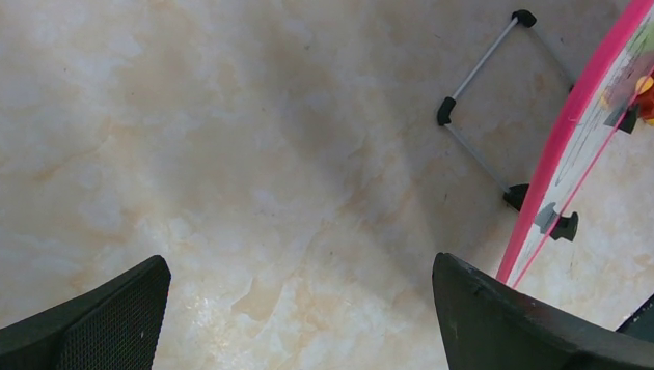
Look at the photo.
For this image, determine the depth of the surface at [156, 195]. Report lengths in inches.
12.1 in

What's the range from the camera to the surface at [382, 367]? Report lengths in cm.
37.0 cm

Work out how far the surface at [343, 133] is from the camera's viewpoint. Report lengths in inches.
14.6 in

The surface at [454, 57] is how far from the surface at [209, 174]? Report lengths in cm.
24.9 cm

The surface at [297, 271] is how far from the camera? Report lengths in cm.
34.5 cm

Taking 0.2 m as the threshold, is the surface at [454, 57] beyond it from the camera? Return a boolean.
true

